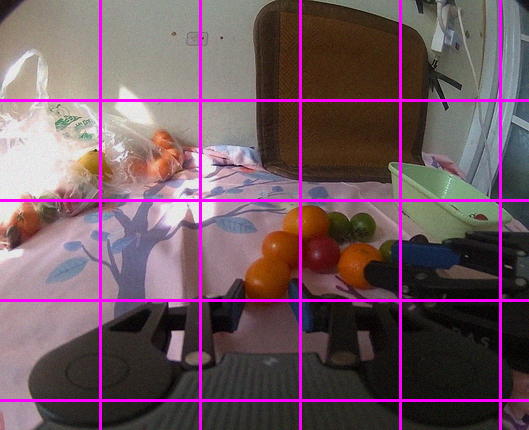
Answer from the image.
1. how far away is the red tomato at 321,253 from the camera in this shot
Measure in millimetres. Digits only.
184
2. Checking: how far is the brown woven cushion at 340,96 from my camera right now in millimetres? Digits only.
385
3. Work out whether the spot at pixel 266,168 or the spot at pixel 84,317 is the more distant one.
spot at pixel 266,168
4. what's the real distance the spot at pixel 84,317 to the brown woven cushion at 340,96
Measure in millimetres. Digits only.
469
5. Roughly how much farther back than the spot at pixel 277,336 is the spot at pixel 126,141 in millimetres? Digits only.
108
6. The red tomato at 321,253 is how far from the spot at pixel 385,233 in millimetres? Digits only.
113
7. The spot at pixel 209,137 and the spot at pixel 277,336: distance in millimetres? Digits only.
353
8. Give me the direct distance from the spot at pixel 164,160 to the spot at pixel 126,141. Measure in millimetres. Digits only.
77
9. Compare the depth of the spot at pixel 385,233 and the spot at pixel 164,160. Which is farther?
spot at pixel 164,160
